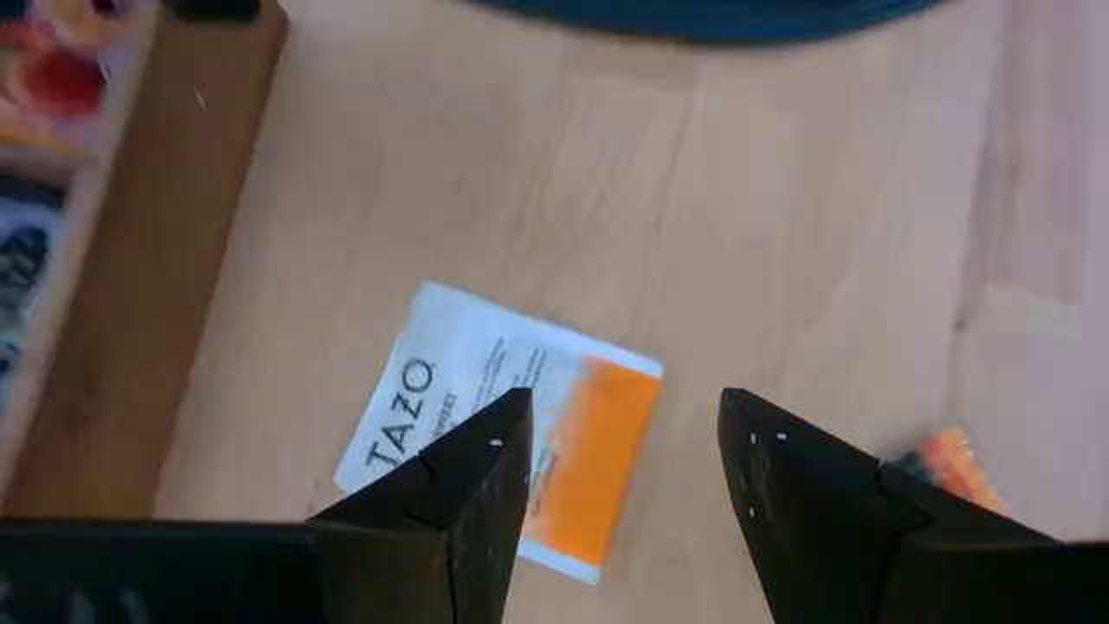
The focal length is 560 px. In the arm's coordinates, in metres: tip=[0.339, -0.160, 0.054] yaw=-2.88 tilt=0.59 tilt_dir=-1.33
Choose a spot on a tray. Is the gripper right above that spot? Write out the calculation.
Tray: at (155, 260)
Spot straight below the gripper: (591, 429)
Error right in the image ~ -0.127 m
Error up in the image ~ 0.045 m
Image right, in the arm's axes = (cos(yaw), sin(yaw)) = (cos(-2.88), sin(-2.88)) = (-0.966, -0.259)
Image up, in the arm's axes = (-sin(yaw), cos(yaw)) = (0.259, -0.966)
Move = error right * image right + error up * image up = -0.127 * (-0.966, -0.259) + 0.045 * (0.259, -0.966) = (0.134, -0.011) m
Goal = tip + move = (0.339, -0.160) + (0.134, -0.011) = (0.473, -0.171) m
Length of the move = sqrt(0.134**2 + (-0.011)**2) = 0.134 m
Lined up (within 0.02 m)? 0.134 >= 0.02, so no
